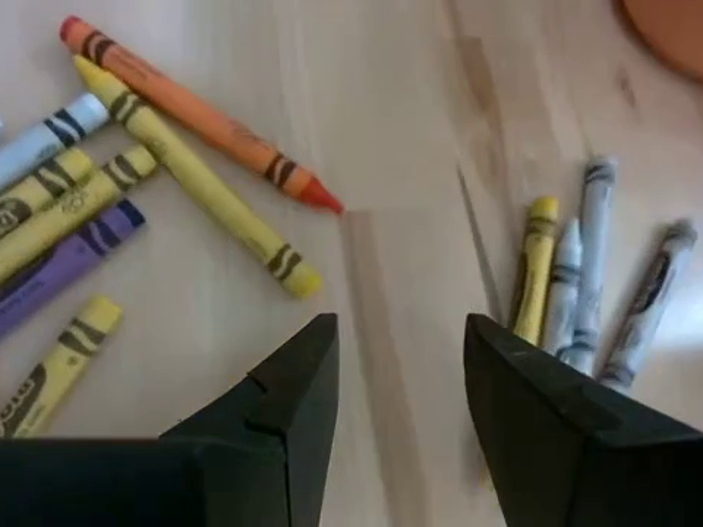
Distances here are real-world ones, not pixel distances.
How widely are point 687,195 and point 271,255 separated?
162mm

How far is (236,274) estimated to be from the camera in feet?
0.430

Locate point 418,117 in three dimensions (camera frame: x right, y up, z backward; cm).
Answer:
(2.2, 4.9, -15.9)

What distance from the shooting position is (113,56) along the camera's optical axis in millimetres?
133

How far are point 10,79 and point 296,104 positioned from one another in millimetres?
77

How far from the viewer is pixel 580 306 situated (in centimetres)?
14.7

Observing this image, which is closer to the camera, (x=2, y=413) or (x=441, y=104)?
(x=2, y=413)

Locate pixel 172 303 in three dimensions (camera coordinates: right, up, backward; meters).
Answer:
(-0.047, -0.010, -0.125)

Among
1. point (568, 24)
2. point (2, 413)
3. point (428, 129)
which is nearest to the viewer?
point (2, 413)

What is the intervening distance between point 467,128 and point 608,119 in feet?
0.205

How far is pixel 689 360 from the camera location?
6.27 inches

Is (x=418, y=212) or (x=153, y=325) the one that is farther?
(x=418, y=212)

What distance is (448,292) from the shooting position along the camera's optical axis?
0.145m

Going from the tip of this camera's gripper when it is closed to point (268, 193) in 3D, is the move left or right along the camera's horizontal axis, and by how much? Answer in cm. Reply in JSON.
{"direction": "left", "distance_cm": 3.8}

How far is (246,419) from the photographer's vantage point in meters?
0.062

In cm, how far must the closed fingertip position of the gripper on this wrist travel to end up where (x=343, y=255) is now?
4.1

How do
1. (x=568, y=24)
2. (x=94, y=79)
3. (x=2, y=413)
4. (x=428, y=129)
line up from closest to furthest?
(x=2, y=413), (x=94, y=79), (x=428, y=129), (x=568, y=24)

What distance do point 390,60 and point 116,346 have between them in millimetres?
123

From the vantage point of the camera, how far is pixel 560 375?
0.246ft

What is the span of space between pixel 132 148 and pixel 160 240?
0.088ft

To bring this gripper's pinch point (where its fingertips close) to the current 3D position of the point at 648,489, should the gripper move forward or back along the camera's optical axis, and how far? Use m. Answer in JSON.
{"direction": "back", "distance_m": 0.060}

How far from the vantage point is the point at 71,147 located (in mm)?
128

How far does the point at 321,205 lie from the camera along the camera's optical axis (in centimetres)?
14.0

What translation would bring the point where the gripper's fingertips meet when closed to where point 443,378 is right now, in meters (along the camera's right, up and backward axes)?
(0.012, -0.015, -0.028)

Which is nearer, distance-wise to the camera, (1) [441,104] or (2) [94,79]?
(2) [94,79]

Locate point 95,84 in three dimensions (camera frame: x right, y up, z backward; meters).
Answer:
(-0.070, 0.049, -0.131)

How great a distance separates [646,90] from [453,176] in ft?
0.336
